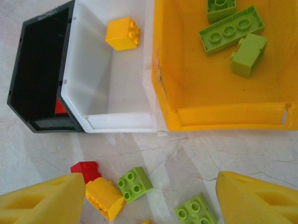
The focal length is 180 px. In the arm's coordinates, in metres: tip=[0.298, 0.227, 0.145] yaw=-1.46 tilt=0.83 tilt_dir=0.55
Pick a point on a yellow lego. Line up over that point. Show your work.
Yellow lego: pixel (123, 33)
Going straight down, the gripper lands at: (199, 171)
Gap right in the picture ≈ -0.081 m
Gap up in the picture ≈ 0.186 m
Picture right, in the arm's axes = (cos(yaw), sin(yaw)) = (cos(-1.46), sin(-1.46)) = (0.111, -0.994)
Picture up, in the arm's axes = (-sin(yaw), cos(yaw)) = (0.994, 0.111)
Move = gap right × picture right + gap up × picture up = -0.081 × (0.111, -0.994) + 0.186 × (0.994, 0.111) = (0.176, 0.101) m
Goal = tip + move = (0.298, 0.227) + (0.176, 0.101) = (0.474, 0.328) m
Distance to move = √(0.176² + 0.101²) = 0.203 m
Lined up before the move (within 0.02 m)? 0.203 ≥ 0.02, so no
